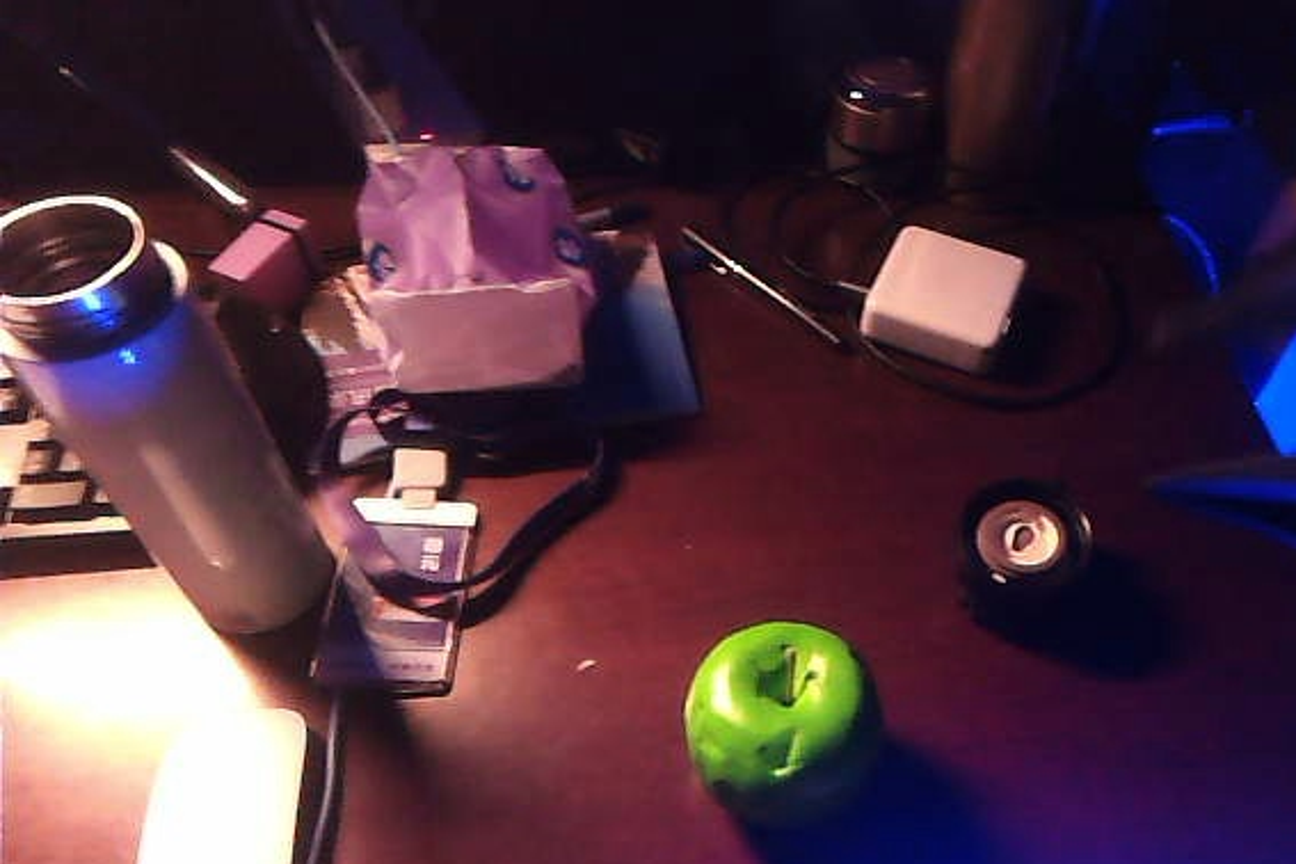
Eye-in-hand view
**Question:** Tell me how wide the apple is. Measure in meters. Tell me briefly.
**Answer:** 0.08 m, roughly.

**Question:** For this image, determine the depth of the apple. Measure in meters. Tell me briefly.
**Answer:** About 0.40 m from the camera.

